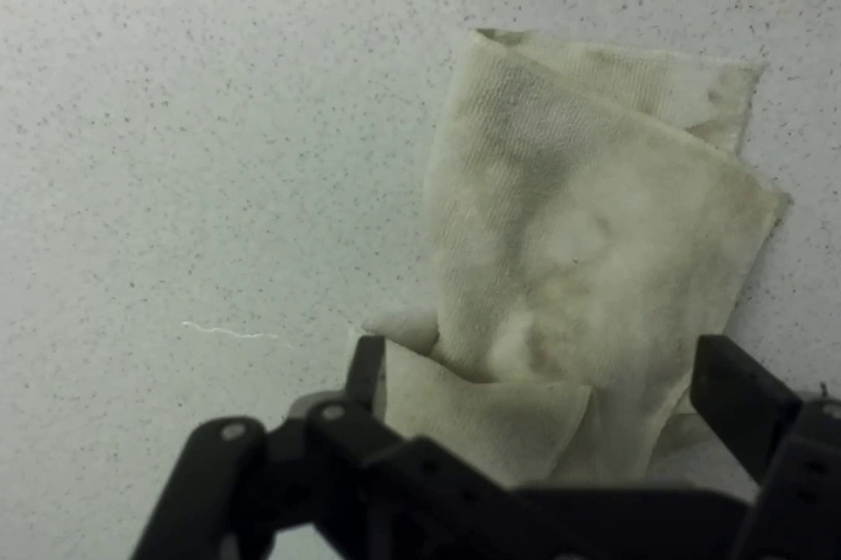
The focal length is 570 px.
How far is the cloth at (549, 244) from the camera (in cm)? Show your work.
Real size ≈ 14.0 cm
Opposite edges: (425, 200), (731, 309)
Apparent size = √((731 - 425)² + (309 - 200)²) = 325 px
Distance = focal length × real size / apparent size = 570 × 14.0 / 325 = 24.6 cm
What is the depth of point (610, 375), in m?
0.27
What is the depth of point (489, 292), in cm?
27.1
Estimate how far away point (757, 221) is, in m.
0.24
